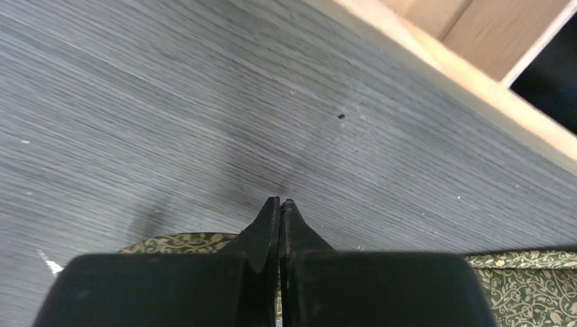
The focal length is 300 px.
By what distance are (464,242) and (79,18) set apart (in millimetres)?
229

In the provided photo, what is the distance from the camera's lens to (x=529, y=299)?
18.7 centimetres

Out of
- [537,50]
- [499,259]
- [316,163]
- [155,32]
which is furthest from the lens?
[499,259]

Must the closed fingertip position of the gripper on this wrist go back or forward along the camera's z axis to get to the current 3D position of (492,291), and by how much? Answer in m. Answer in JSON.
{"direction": "forward", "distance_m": 0.037}

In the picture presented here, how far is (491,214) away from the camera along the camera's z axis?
172 millimetres

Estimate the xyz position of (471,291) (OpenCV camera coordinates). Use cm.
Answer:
(2.0, 1.3, 3.1)

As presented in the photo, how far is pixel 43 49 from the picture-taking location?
119 millimetres

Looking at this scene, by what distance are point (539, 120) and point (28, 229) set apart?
237mm

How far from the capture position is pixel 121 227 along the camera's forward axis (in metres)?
0.16

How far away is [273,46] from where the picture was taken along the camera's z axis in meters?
0.12

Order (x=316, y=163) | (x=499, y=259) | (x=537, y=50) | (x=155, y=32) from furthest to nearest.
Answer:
(x=499, y=259), (x=316, y=163), (x=155, y=32), (x=537, y=50)

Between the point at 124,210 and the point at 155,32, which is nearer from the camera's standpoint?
the point at 155,32

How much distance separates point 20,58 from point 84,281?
137mm

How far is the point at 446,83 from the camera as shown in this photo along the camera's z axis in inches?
3.57

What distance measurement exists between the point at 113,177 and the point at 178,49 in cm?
7.4

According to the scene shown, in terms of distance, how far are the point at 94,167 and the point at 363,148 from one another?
0.13 m

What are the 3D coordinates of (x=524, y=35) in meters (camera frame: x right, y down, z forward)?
(0.070, -0.038, 0.085)

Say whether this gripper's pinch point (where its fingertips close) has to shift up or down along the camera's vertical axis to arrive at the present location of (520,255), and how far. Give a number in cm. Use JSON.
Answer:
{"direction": "down", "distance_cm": 3.8}

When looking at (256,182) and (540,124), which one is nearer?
(540,124)

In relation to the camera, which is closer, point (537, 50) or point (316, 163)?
point (537, 50)

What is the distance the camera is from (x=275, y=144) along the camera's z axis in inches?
5.68

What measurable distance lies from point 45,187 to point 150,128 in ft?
0.22

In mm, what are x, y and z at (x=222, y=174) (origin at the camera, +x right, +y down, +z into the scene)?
(-32, 4, 151)

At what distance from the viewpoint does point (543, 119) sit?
91 millimetres

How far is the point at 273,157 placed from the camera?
0.15 meters

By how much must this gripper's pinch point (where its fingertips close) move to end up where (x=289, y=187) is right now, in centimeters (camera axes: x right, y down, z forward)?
(0.5, -0.8, 0.7)

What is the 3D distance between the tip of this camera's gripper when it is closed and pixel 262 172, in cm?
1.8
